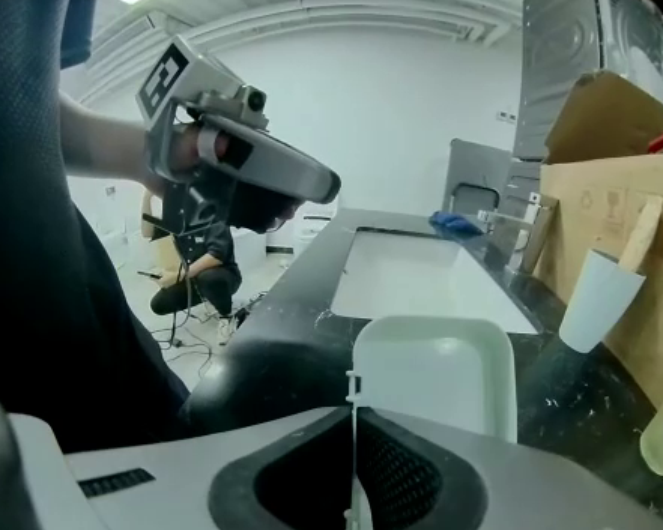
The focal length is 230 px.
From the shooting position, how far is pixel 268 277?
226.1 centimetres

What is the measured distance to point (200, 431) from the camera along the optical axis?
12.9 cm

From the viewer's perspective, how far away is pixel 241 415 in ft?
0.477

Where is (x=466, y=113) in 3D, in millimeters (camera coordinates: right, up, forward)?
(1301, 1585, 1877)

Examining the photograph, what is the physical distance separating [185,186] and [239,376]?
167 millimetres

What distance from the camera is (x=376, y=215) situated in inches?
32.69

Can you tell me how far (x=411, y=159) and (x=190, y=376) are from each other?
257.2 cm

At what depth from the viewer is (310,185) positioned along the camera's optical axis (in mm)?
154

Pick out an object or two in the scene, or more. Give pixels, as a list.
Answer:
- white soap dish (436, 374)

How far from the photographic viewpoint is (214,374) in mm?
179

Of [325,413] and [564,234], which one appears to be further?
[564,234]

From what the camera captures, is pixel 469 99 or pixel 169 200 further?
pixel 469 99

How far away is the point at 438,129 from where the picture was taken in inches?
78.78

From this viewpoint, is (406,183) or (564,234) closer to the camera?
(564,234)

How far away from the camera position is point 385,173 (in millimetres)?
2262

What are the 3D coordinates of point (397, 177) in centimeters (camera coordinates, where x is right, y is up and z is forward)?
(66.4, 91.6, 225.1)

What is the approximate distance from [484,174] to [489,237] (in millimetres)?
1848

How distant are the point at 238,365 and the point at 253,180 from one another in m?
0.156
